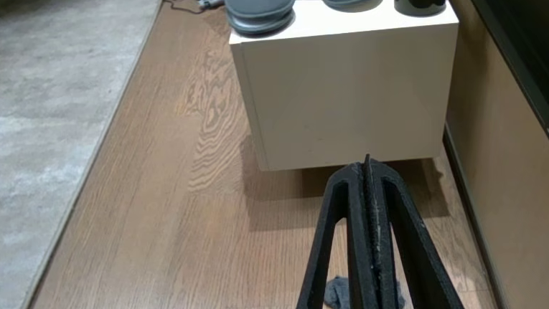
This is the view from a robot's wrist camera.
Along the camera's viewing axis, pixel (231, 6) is 81.0 cm out.
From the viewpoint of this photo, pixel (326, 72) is 81.0 cm away.
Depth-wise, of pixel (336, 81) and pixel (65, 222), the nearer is pixel (336, 81).
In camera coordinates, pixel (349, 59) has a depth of 79.0 cm.
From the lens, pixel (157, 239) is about 101.7 cm away.
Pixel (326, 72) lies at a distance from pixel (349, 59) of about 4.8 cm.
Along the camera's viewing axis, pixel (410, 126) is 88.2 cm out.
